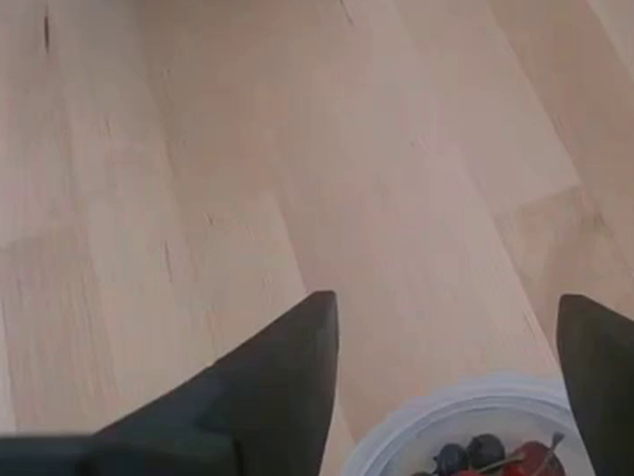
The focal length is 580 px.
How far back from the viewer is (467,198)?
10.44 inches

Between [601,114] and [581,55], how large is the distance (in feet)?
0.115

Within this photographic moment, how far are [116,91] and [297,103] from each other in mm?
101

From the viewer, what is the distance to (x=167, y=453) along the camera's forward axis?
5.1cm

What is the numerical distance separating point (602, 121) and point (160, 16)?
24.7cm

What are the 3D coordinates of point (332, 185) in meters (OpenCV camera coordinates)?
(0.009, -0.025, 0.282)

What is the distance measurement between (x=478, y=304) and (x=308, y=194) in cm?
9.7

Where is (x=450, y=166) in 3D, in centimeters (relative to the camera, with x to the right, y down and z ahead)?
(6.4, -3.5, 27.2)

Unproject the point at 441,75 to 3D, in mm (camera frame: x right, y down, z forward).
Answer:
(64, -83, 289)

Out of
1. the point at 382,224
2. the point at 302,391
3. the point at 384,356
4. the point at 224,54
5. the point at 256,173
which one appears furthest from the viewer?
the point at 224,54

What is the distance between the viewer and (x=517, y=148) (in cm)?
26.8

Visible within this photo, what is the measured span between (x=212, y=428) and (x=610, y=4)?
12.22 inches

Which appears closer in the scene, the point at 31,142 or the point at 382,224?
the point at 382,224

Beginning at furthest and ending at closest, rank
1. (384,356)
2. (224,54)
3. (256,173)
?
(224,54), (256,173), (384,356)

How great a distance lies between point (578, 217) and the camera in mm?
251

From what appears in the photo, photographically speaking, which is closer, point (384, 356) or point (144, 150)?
point (384, 356)

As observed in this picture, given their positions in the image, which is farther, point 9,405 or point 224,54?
point 224,54

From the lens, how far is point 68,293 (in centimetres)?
29.1

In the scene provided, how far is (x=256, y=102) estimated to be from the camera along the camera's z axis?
0.307m

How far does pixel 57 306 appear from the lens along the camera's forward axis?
11.41 inches

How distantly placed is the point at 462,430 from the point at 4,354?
0.210m

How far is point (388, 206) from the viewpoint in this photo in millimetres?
272

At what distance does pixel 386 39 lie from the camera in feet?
0.995
